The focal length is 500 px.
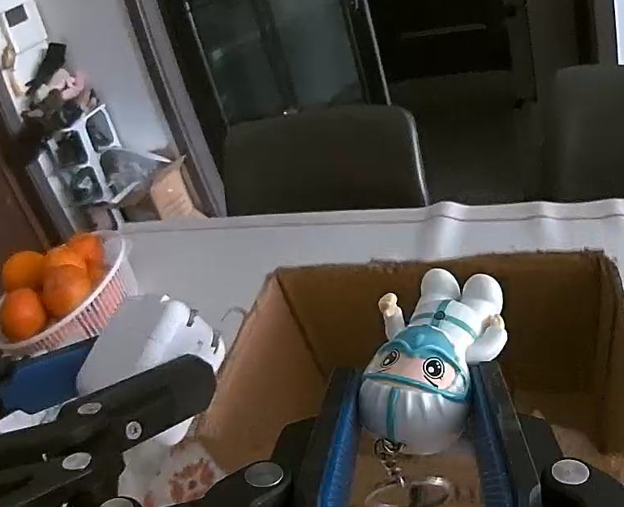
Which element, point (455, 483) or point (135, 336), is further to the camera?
point (455, 483)

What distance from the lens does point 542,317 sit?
0.31 metres

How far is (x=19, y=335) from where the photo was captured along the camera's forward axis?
56.4 cm

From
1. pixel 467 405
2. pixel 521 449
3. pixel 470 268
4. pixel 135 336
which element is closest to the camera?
pixel 521 449

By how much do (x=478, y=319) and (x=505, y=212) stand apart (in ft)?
1.69

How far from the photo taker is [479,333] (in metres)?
0.12

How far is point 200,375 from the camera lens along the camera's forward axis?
0.15 metres

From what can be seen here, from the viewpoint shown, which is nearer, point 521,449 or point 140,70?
point 521,449

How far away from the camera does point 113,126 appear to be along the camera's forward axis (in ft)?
6.42

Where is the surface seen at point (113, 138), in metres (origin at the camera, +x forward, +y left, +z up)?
(1.949, 0.849, 0.468)

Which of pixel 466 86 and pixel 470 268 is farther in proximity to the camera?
pixel 466 86

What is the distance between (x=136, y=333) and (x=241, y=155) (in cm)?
70.8

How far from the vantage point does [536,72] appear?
1.42 metres

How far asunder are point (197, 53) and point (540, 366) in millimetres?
1721

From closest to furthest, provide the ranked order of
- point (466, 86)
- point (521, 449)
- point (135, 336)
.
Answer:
point (521, 449) < point (135, 336) < point (466, 86)

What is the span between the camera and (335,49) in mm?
1527

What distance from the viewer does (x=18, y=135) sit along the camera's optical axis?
1796 millimetres

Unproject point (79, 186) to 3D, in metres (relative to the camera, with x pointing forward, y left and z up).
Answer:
(1.940, 0.990, 0.270)

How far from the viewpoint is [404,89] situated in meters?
3.25

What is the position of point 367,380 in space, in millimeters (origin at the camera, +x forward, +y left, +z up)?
(106, -11, -27)

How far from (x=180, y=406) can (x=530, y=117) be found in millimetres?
1665

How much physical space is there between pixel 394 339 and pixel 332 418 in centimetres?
2.5

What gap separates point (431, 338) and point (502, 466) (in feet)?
0.12
